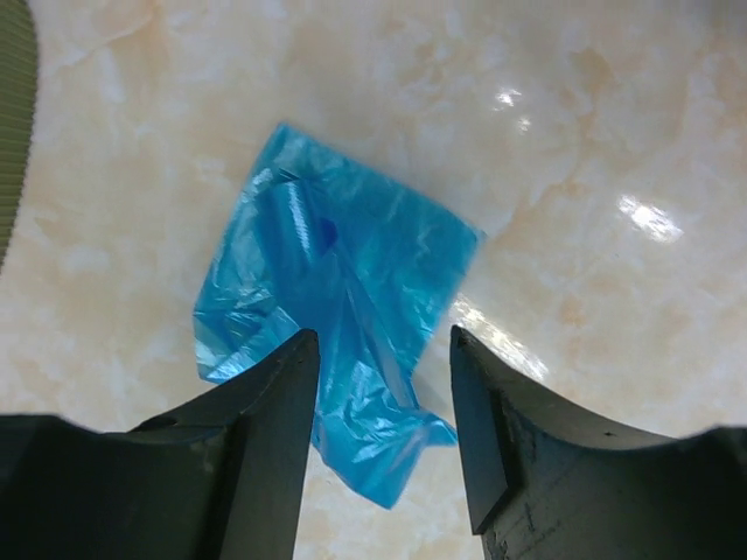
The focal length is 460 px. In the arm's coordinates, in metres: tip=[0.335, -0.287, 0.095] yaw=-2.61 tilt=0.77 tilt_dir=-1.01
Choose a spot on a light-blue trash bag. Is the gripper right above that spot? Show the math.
Light-blue trash bag: at (333, 250)
Spot straight below the gripper: (389, 303)
Offset right in the image: about -0.025 m
Offset up in the image: about 0.026 m
Image right, in the arm's axes = (cos(yaw), sin(yaw)) = (cos(-2.61), sin(-2.61)) = (-0.862, -0.507)
Image up, in the arm's axes = (-sin(yaw), cos(yaw)) = (0.507, -0.862)
Move = offset right * image right + offset up * image up = -0.025 * (-0.862, -0.507) + 0.026 * (0.507, -0.862) = (0.035, -0.010) m
Goal = tip + move = (0.335, -0.287) + (0.035, -0.010) = (0.370, -0.297) m
Length of the move = sqrt(0.035^2 + (-0.010)^2) = 0.036 m
Lined up (within 0.02 m)? 0.036 >= 0.02, so no
